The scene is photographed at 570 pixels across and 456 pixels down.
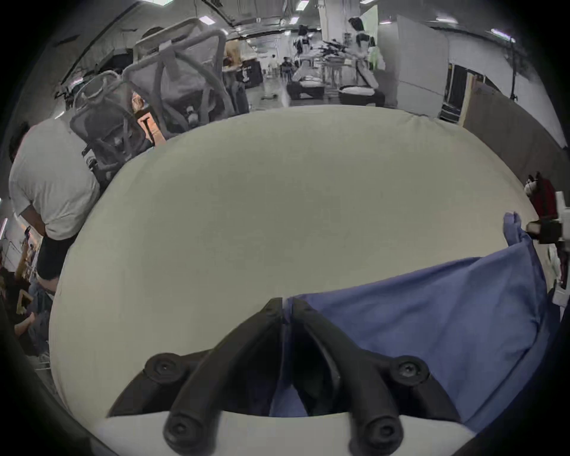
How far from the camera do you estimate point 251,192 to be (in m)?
0.260

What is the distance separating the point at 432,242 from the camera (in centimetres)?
16.8

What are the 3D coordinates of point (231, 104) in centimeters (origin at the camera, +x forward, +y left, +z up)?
(81.7, 32.8, 75.4)

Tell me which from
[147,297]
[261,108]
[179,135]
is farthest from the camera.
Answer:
[261,108]

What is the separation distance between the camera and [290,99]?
2598 millimetres

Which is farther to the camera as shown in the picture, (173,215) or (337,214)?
(173,215)

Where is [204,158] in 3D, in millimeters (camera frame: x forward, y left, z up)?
(369, 200, 175)

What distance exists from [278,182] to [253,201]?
5.3 cm

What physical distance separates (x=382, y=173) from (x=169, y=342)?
398 millimetres

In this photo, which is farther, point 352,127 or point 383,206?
point 352,127

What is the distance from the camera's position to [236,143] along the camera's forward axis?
0.391 m

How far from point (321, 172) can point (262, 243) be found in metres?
0.160

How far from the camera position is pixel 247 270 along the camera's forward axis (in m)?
0.182

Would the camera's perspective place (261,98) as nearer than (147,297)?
No

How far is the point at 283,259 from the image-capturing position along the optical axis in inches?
7.30

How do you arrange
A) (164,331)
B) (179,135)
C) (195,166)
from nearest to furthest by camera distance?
(164,331) → (195,166) → (179,135)

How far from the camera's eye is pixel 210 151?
39.1 centimetres

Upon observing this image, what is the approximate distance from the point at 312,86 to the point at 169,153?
121.01 inches

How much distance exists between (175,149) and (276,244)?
0.564 metres

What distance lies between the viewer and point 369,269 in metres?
0.164

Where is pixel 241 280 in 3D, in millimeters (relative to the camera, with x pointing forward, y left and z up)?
(175, 48, -57)

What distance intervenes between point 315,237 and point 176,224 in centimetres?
22.0

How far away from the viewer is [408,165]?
0.267 m
